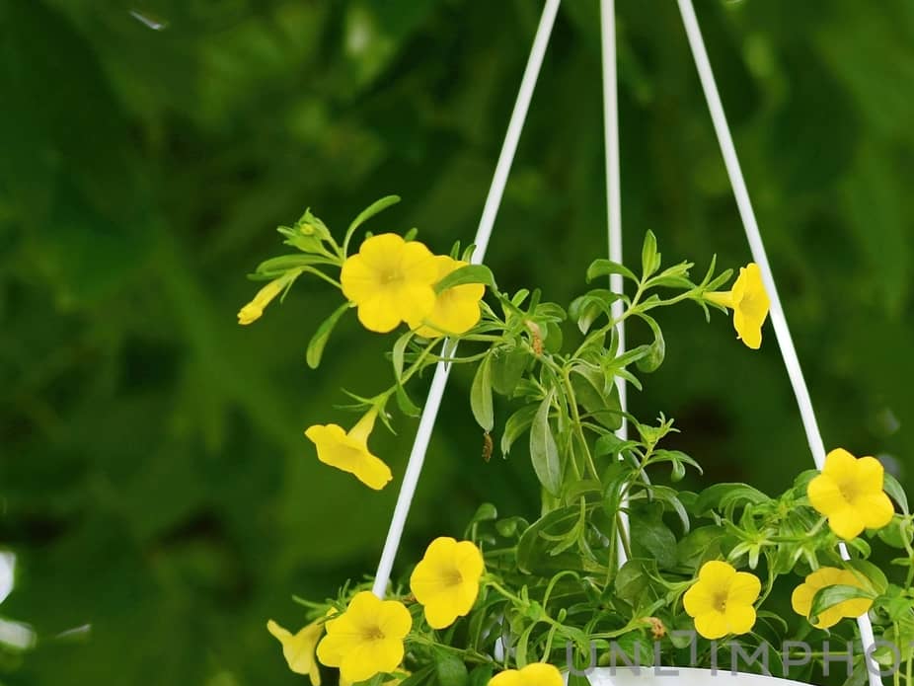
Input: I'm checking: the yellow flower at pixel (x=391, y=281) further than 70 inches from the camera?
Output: nope
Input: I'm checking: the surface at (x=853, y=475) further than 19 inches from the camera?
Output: yep
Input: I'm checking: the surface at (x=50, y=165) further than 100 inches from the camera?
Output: nope
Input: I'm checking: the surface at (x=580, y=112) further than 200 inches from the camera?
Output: nope
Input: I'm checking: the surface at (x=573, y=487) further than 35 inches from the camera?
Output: yep
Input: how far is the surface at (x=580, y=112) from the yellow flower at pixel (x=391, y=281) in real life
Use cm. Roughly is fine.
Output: 62 centimeters
